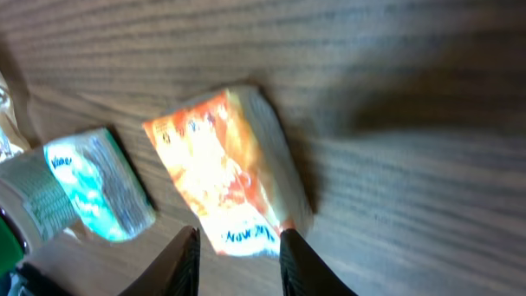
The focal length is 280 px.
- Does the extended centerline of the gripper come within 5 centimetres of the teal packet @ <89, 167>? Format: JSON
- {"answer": false}
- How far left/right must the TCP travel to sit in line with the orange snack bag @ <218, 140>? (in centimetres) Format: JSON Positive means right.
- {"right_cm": -1.0}
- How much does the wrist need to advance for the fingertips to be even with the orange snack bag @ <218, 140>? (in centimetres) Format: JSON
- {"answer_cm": 2.6}
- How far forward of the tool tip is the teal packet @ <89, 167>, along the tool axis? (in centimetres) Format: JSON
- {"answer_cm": 7.4}
